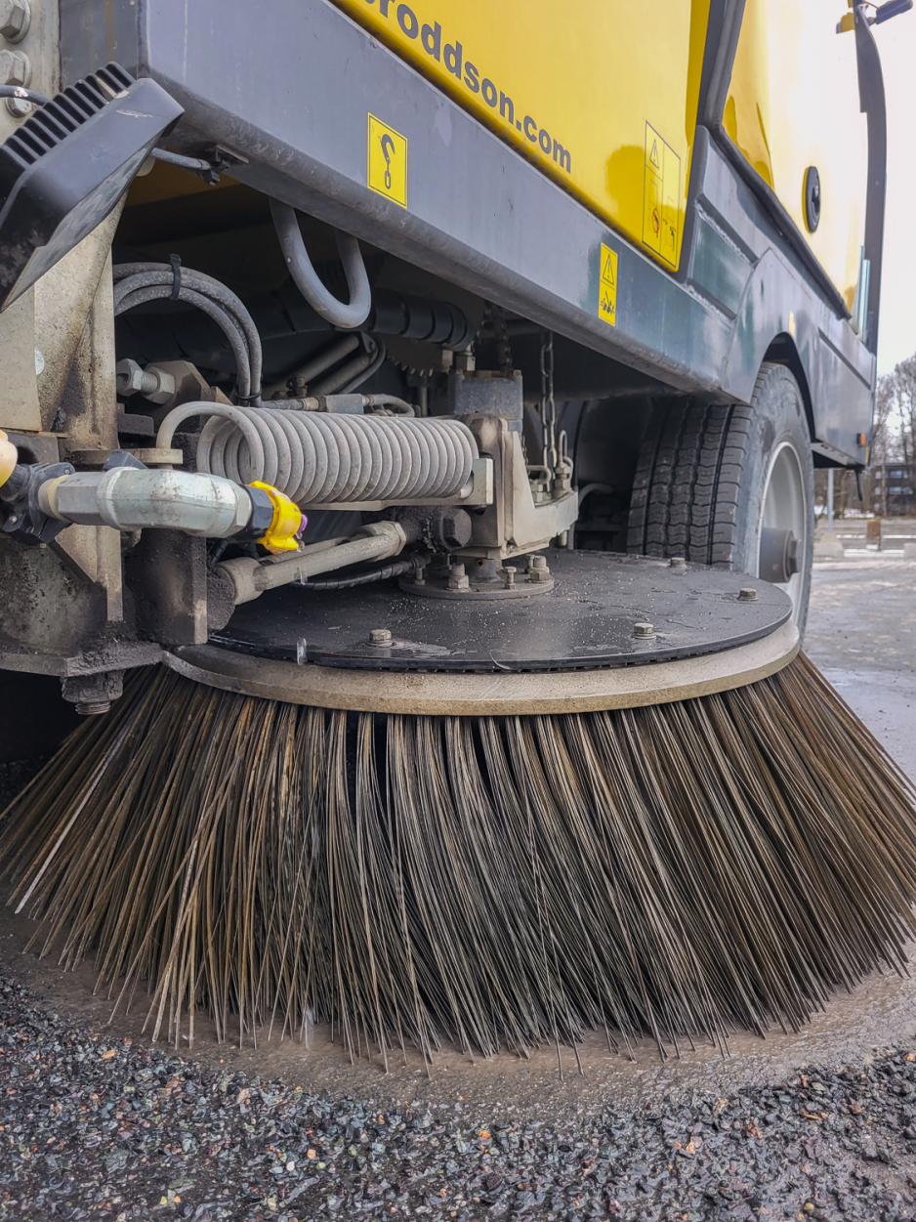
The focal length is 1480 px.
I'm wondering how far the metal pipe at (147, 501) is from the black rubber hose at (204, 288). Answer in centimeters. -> 36.0 centimeters
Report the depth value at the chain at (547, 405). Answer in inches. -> 81.7 inches
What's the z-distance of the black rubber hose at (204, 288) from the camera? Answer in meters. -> 1.301 meters
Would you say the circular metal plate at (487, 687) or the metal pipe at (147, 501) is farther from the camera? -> the circular metal plate
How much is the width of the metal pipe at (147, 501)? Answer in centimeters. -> 3.7 centimeters
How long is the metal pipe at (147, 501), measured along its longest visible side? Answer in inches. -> 5.8 inches
